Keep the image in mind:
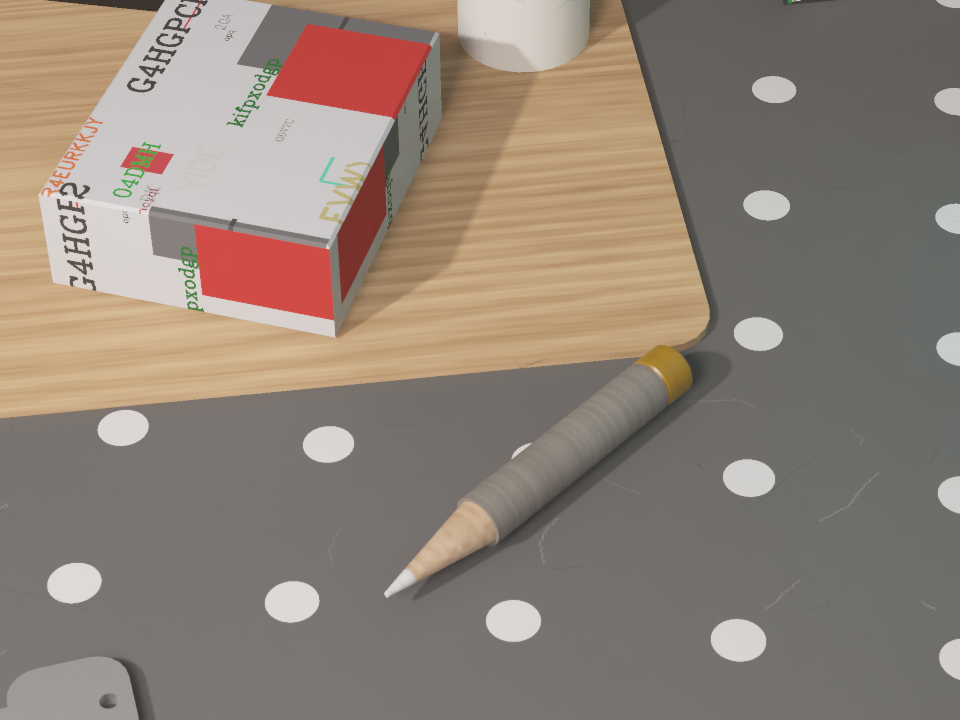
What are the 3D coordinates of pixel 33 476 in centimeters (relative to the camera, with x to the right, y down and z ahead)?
(-9.9, 2.6, 57.2)

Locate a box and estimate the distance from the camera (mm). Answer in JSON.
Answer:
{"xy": [245, 162], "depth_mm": 602}

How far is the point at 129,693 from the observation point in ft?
1.714

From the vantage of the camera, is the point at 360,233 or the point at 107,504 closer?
the point at 107,504

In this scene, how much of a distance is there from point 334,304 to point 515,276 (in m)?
0.048

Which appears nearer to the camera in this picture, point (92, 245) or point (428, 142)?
point (92, 245)

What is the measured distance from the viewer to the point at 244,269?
0.593 m

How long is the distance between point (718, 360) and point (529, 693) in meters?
0.108

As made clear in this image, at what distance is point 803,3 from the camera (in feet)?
2.290

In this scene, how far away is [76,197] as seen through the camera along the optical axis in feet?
1.947

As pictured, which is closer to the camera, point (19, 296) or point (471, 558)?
point (471, 558)

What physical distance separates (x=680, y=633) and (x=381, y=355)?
0.105 metres

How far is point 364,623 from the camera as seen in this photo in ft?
1.771

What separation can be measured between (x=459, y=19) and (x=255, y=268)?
120mm

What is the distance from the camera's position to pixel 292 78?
0.625 m

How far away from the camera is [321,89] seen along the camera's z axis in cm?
62.2

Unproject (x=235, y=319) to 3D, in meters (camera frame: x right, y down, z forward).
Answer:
(-0.057, -0.009, 0.605)

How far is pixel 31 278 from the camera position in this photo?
2.022ft
